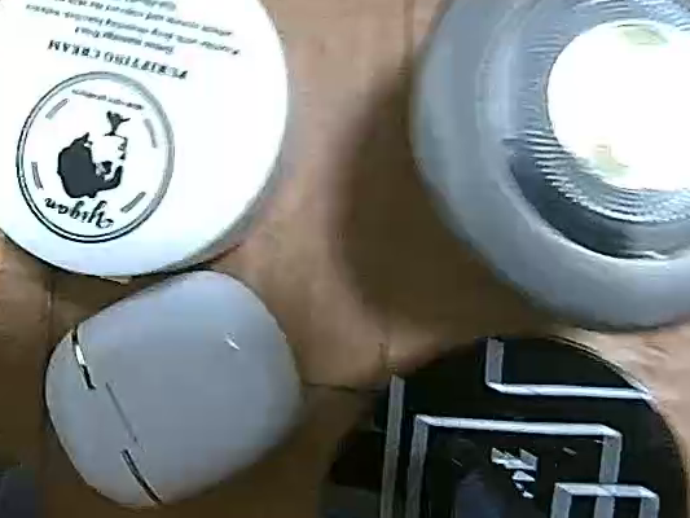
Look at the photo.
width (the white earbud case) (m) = 0.055
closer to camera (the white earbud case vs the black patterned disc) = black patterned disc
